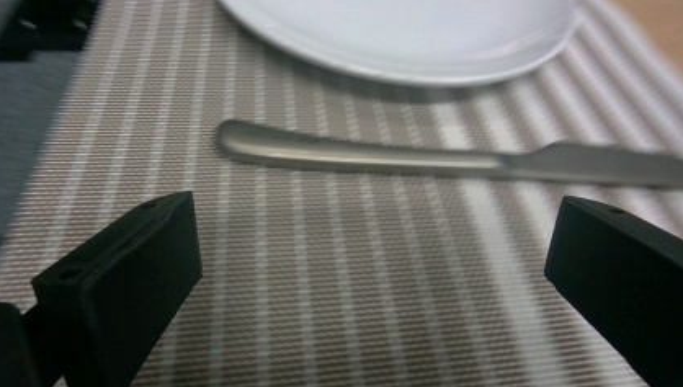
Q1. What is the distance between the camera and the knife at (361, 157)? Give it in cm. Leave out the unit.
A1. 14.3

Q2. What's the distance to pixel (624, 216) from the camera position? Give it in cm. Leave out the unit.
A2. 7.2

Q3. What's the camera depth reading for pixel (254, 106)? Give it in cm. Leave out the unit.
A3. 15.2

